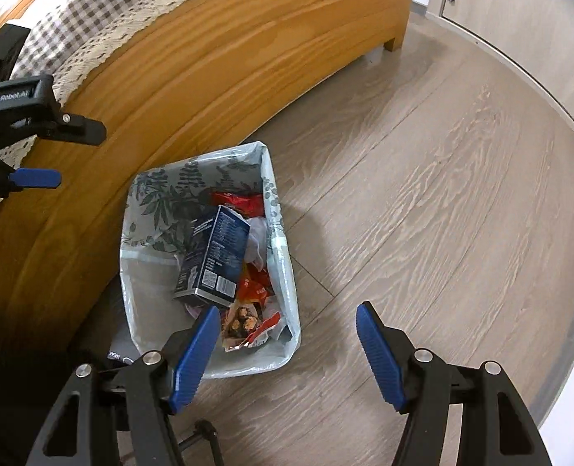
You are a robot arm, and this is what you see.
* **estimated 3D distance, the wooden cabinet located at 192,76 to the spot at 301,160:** 28.5 cm.
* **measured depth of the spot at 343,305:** 41.1 cm.
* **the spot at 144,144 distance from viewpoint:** 29.8 cm.
